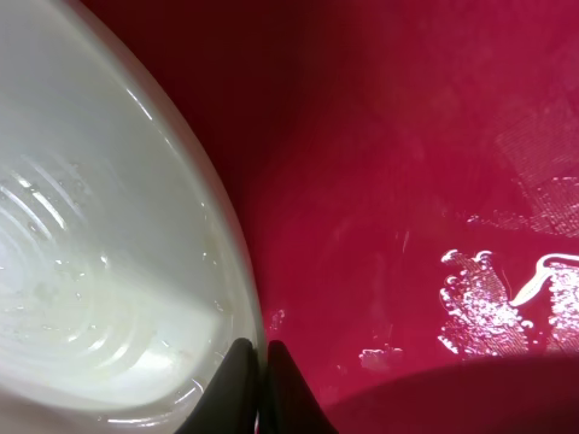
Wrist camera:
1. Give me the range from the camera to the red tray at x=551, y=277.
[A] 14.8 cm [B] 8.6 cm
[B] 8.6 cm
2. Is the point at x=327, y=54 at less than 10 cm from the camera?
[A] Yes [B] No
[A] Yes
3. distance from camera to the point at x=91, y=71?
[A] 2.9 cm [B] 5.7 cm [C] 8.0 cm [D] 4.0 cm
[C] 8.0 cm
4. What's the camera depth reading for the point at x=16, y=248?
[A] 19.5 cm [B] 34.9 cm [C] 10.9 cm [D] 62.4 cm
[C] 10.9 cm
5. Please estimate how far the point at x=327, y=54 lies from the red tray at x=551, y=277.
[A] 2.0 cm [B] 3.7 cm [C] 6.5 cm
[C] 6.5 cm
